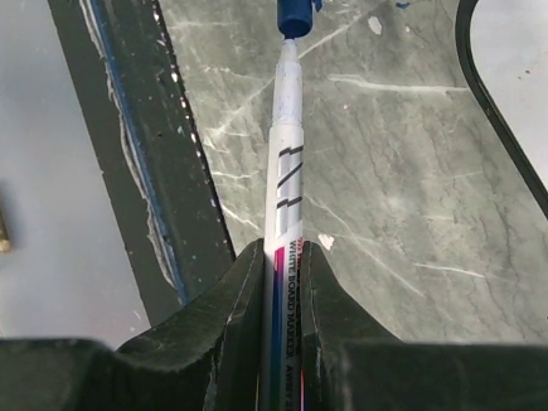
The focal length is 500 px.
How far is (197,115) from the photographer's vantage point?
298mm

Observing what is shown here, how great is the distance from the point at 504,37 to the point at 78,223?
0.378 m

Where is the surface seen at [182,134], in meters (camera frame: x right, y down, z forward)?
(-0.057, -0.044, 0.310)

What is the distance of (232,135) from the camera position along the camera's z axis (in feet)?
0.922

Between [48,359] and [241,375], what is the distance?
6.1cm

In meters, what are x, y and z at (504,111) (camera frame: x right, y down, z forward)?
(0.073, -0.030, 0.152)

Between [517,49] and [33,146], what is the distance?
0.431 meters

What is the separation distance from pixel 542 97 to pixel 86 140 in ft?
1.101

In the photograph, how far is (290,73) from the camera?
0.143m

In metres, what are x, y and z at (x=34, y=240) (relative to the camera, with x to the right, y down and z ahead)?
(-0.238, 0.034, 0.506)

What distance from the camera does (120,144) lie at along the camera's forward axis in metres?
0.355

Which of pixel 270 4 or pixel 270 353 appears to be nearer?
pixel 270 353

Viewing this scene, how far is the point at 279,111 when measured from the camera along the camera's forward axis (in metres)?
0.139

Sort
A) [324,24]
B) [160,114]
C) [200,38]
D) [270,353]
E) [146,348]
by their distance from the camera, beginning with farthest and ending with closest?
[160,114] → [200,38] → [324,24] → [270,353] → [146,348]

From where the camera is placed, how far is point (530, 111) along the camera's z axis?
0.142 meters

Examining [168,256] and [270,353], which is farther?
[168,256]

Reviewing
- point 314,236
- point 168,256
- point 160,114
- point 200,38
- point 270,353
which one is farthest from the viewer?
point 168,256

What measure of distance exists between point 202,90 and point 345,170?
0.107 m

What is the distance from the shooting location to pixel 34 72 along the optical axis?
42.1 cm

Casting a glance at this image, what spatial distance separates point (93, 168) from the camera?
0.390 m

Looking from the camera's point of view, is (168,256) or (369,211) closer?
(369,211)

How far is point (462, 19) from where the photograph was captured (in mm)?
151

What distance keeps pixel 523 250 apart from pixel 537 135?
0.194 feet
